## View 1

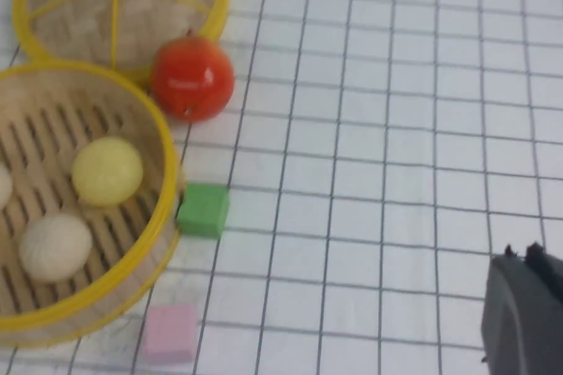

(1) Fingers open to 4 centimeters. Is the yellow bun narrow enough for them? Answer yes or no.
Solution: no
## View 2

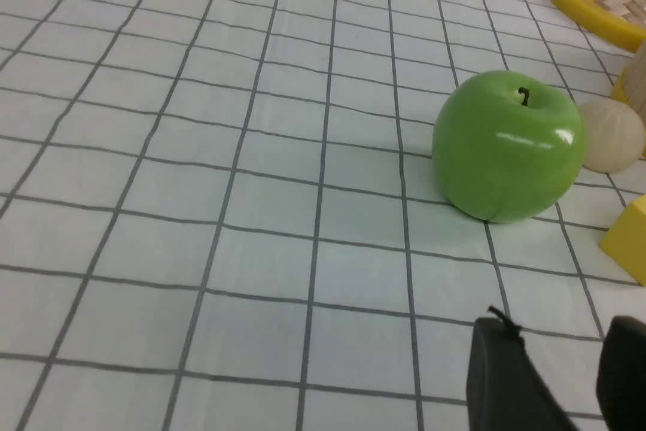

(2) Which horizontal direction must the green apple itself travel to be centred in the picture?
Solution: left
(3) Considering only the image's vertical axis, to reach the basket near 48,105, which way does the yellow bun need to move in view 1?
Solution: up
